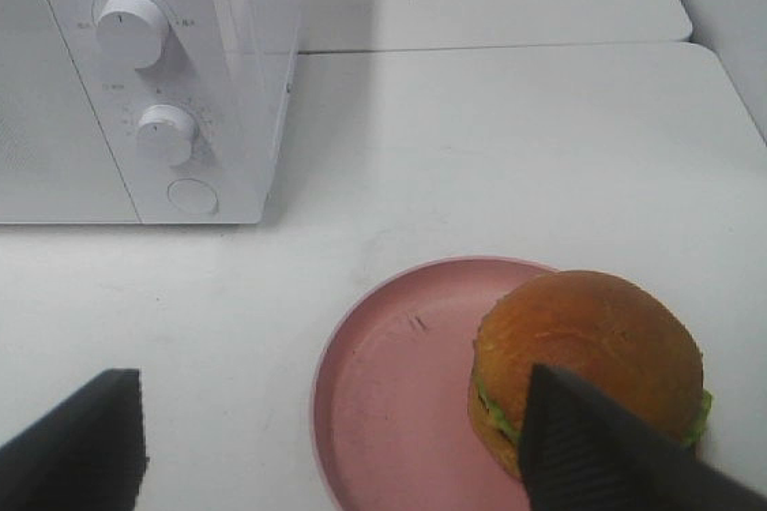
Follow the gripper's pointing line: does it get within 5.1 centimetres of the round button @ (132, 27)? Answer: No.
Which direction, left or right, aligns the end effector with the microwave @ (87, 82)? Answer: left
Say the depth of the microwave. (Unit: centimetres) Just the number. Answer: 42.1
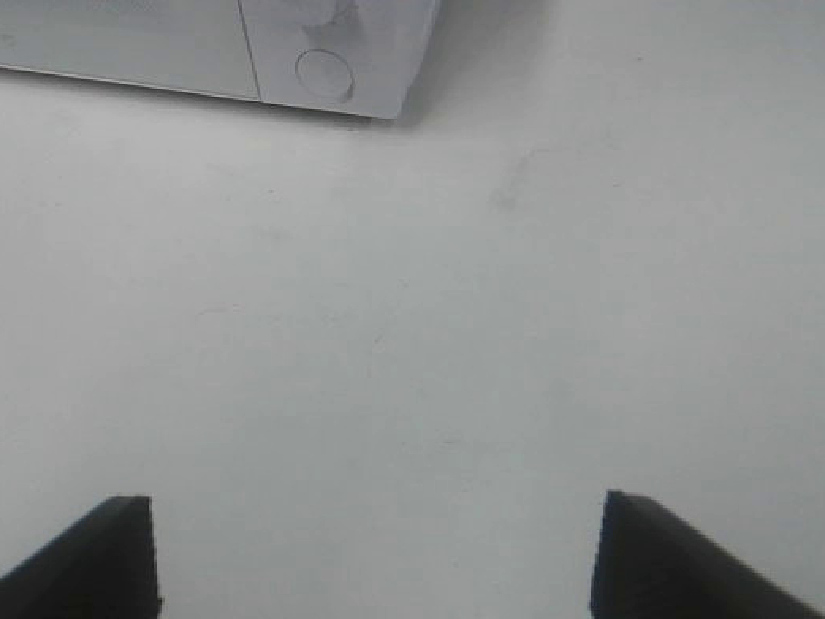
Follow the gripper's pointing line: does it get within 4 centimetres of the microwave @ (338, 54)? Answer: No.
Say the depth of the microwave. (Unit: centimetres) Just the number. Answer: 46.9
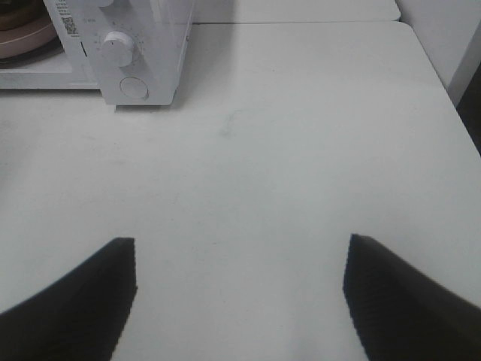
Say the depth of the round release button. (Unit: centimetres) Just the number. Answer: 50.1
